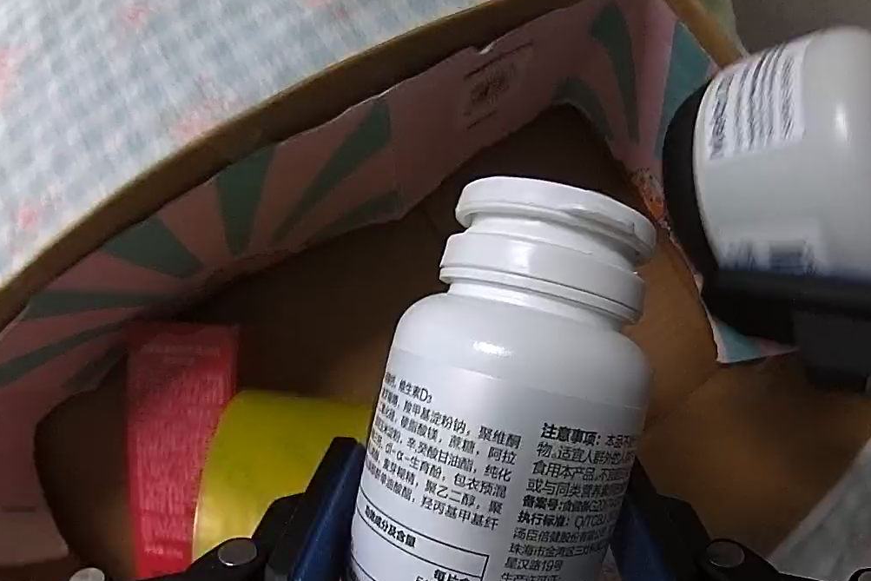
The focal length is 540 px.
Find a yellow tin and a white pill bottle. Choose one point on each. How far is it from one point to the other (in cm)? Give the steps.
Yellow tin: at (273, 471), depth ≈ 12.1 cm
White pill bottle: at (491, 480), depth ≈ 7.6 cm
Offset across the image ≈ 5.5 cm
Depth offset = 12.1 − 7.6 = 4.5 cm
Distance = √(offset across the image² + depth offset²) = √(5.5² + 4.5²) = 7.1 cm
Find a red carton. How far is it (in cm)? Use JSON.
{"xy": [174, 435], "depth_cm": 15.3}
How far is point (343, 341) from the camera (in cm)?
20.0
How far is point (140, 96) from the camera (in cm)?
19.4
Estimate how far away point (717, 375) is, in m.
0.215
